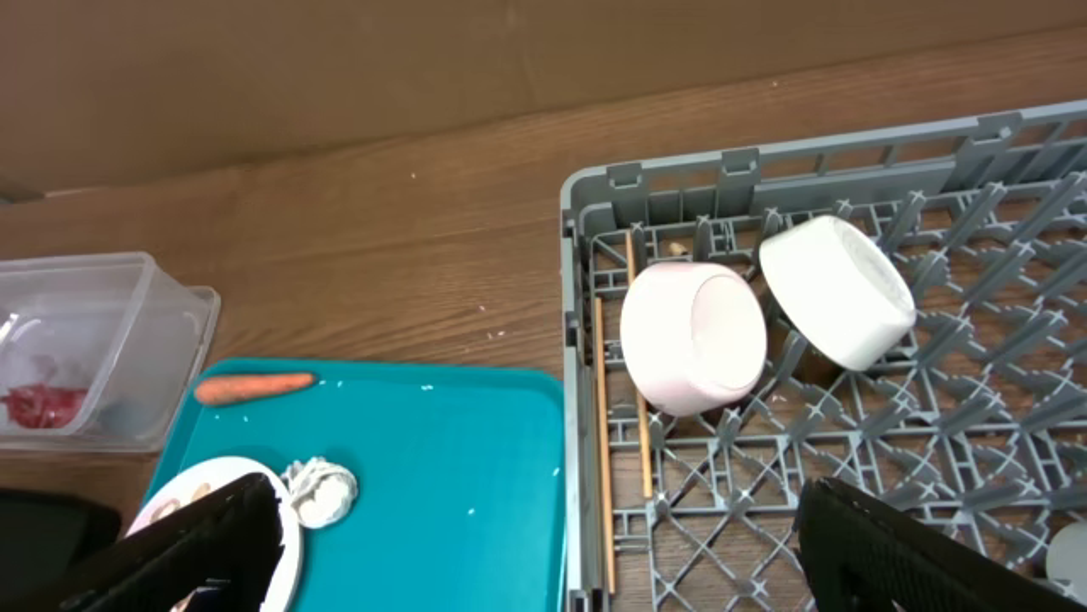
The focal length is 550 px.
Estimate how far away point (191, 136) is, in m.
0.705
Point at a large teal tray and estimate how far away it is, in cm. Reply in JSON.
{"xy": [444, 434], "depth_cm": 50.3}
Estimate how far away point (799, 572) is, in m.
0.389
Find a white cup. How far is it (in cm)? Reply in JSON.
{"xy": [692, 325], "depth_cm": 36.7}
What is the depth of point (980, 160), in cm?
45.1
